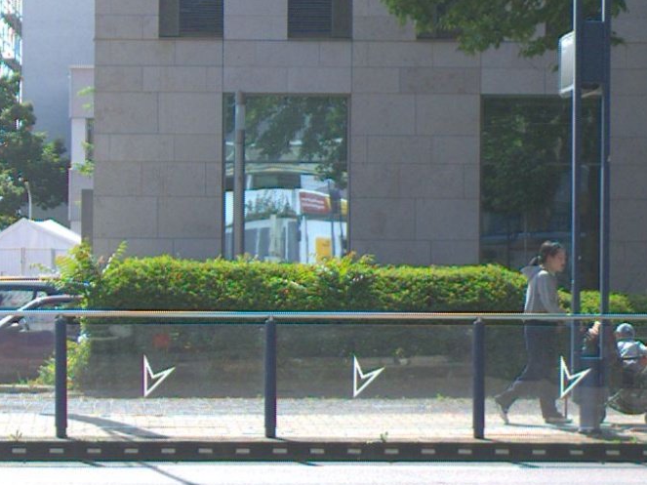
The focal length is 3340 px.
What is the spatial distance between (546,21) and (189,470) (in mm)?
26483

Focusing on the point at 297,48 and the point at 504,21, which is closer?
the point at 504,21

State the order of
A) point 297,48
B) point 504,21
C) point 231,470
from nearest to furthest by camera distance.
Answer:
point 231,470
point 504,21
point 297,48

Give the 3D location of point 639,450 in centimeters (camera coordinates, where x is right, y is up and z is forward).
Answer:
(267, -174, 2833)

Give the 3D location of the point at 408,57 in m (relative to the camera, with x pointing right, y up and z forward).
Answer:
(1.65, 3.58, 65.14)

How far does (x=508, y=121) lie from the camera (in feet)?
214

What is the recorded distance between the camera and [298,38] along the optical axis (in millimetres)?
65112

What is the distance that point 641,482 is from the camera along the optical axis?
26.6 metres

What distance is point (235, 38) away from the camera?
214 feet

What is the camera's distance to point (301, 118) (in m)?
65.3

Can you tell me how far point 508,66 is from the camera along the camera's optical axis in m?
65.2

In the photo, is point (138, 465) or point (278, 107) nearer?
point (138, 465)

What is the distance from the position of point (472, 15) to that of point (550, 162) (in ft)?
13.1

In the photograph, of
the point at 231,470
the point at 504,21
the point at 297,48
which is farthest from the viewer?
the point at 297,48

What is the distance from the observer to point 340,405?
34.6 metres

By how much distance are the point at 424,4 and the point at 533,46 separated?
37.4ft

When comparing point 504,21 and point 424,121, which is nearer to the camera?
point 504,21

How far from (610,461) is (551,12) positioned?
25.3 metres

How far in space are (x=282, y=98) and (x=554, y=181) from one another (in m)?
5.89

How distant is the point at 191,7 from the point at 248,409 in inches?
1251

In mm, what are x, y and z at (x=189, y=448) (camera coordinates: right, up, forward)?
(-1117, -1719, 28007)

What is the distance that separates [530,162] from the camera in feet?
207

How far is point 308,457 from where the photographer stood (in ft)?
92.3
